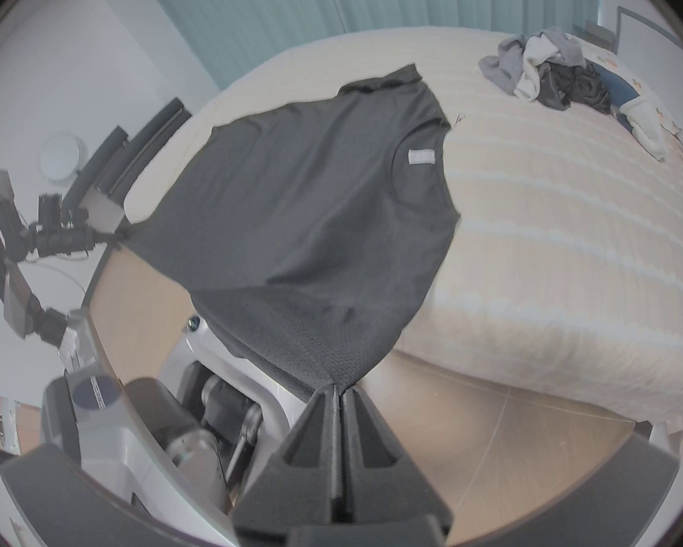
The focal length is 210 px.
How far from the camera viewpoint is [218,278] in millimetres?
222

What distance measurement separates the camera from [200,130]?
0.58m

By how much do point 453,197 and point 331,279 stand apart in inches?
6.17

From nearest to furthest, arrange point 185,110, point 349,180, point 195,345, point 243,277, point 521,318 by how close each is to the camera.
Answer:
point 521,318 < point 243,277 < point 349,180 < point 195,345 < point 185,110

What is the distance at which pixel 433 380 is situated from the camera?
0.49 meters

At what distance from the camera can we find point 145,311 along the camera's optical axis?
0.93 m

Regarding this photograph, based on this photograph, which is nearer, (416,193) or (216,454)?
(416,193)

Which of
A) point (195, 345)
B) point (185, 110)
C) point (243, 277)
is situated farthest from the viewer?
point (185, 110)

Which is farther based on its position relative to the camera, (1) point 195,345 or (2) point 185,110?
(2) point 185,110

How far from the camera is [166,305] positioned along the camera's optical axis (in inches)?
35.30

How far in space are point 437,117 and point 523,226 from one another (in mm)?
202

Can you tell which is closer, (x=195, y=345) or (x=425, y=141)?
(x=425, y=141)

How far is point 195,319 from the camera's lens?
439 mm

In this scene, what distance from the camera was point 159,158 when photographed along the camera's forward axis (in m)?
0.61

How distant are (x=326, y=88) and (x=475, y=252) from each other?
518 mm

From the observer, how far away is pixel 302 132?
0.33 metres

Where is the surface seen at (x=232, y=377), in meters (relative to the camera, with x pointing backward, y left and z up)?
(-0.375, 0.223, -0.213)

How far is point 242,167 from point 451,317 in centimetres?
39.6

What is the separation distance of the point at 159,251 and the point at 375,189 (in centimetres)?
37.6

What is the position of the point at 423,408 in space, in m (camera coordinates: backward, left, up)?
(-0.464, -0.213, -0.342)

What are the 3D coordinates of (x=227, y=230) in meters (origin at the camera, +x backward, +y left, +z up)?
(-0.261, 0.155, 0.058)

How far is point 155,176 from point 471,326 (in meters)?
0.91

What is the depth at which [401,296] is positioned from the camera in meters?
0.16
